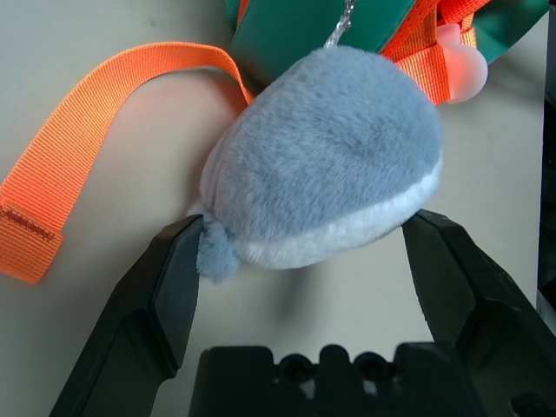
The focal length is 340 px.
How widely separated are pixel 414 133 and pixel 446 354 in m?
0.065

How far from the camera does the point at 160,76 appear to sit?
16.7 centimetres

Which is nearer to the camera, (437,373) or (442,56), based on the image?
(437,373)

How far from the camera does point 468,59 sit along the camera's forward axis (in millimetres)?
173

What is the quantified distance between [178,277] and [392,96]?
0.084 m

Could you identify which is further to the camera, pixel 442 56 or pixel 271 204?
pixel 442 56

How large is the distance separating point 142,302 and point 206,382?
2.6cm

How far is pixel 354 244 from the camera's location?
0.108 meters

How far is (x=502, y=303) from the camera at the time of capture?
73 mm

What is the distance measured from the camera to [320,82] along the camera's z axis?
4.24 inches

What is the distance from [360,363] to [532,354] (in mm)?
33

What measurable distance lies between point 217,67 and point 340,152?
0.114m

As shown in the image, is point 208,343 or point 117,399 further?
point 208,343

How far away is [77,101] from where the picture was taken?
0.457 ft

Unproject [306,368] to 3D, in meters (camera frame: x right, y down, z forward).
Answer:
(0.005, 0.031, 0.066)

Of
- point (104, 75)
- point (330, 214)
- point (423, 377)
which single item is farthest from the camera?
point (104, 75)

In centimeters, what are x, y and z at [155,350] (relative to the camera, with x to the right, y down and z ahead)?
(-3.0, 3.4, 8.3)

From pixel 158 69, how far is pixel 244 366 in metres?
0.147

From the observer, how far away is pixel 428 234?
0.336 ft

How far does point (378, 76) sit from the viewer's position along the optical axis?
108 millimetres

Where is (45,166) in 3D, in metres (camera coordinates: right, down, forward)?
(-0.089, -0.017, 0.129)

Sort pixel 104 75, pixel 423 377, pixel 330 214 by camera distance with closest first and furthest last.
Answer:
pixel 423 377 → pixel 330 214 → pixel 104 75

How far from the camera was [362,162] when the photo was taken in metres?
0.101
